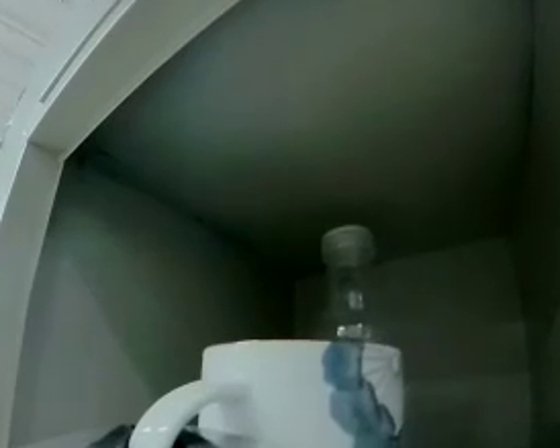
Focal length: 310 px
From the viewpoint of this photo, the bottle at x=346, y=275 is 25.0cm away.
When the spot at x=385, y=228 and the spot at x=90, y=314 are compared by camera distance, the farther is the spot at x=385, y=228.
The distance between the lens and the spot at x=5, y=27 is 111.6cm.
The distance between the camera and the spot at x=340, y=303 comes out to 24.5cm.
